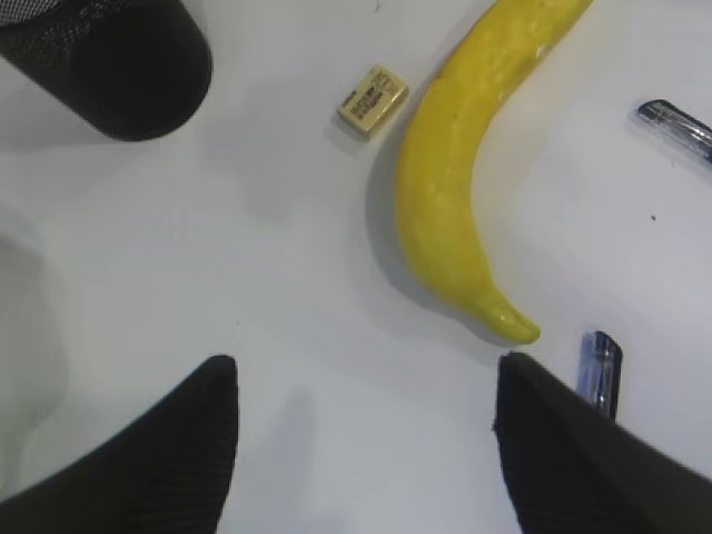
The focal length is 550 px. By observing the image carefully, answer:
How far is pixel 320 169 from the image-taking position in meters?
0.282

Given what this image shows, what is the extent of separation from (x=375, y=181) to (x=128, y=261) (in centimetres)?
13.3

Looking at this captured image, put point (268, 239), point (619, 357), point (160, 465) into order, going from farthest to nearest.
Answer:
point (268, 239)
point (619, 357)
point (160, 465)

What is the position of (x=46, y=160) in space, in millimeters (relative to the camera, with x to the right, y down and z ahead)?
(-169, -48, 301)

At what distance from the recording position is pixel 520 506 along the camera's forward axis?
0.106 meters

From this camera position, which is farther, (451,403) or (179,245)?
(179,245)

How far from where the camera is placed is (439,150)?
240 mm

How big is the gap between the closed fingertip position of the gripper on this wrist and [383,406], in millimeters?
139

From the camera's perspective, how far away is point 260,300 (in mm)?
270

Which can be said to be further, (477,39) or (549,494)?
(477,39)

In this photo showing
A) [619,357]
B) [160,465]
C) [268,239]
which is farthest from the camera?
[268,239]

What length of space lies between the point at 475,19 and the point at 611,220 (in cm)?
12.6

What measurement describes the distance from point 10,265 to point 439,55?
0.824ft

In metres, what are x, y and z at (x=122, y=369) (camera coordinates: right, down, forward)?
(-0.115, 0.060, 0.271)

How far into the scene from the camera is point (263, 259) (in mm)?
275

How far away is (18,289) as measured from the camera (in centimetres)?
28.7

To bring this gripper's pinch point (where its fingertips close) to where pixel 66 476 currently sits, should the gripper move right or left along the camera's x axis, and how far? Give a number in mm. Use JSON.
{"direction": "left", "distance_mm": 41}

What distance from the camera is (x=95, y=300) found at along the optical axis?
0.921ft

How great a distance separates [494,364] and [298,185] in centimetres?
13.0

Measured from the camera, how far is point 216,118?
295 millimetres

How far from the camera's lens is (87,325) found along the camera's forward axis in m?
0.278

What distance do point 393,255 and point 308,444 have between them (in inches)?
3.81

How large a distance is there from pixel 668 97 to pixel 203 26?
24.7 centimetres

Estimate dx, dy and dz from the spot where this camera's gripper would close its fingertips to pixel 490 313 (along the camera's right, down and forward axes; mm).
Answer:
(56, -3, 118)

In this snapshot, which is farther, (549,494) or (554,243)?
(554,243)

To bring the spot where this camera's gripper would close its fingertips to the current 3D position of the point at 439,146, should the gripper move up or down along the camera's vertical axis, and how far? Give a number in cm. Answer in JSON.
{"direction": "up", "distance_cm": 7.6}

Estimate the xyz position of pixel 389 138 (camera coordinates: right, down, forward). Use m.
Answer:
(0.017, -0.056, 0.281)
